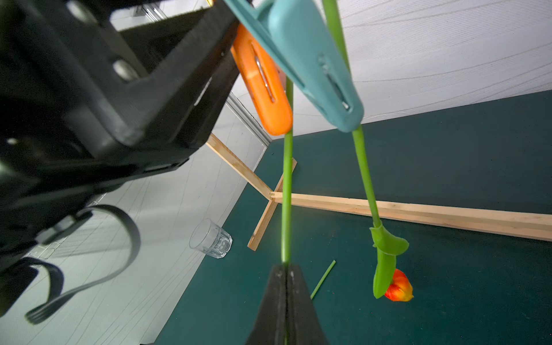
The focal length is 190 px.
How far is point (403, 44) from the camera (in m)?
0.394
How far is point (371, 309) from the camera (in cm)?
28.3
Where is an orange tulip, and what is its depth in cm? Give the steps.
Position in the image: (399, 291)
Opposite edges: (396, 301), (406, 277)
Apparent size = sqrt((406 - 396)**2 + (301 - 277)**2) = 26 px
Real size ~ 3.2 cm
Depth = focal length * real size / apparent size = 190 * 3.2 / 26 = 23.4 cm
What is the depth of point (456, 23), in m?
0.333
